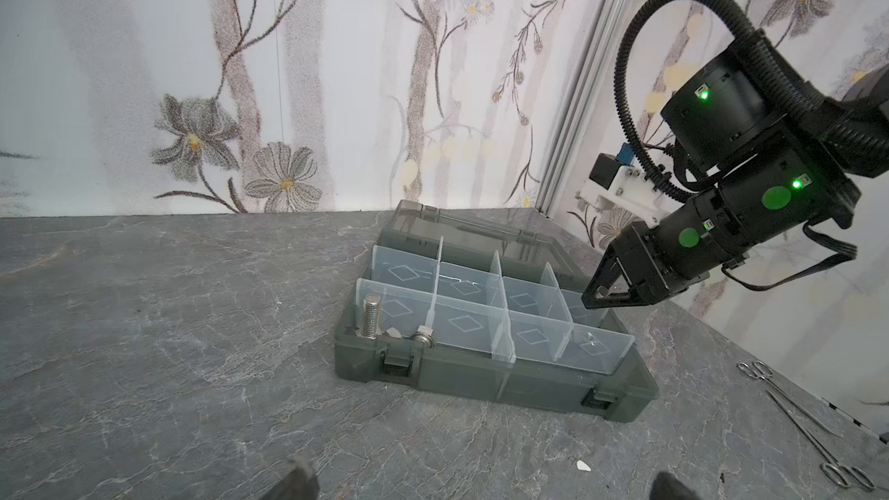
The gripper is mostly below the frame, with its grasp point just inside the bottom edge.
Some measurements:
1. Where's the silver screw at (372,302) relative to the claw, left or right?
Left
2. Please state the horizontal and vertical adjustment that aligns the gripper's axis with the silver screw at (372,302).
Left: 9.3 cm, down: 5.1 cm
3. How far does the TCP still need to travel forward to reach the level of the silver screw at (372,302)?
Approx. 19.5 cm
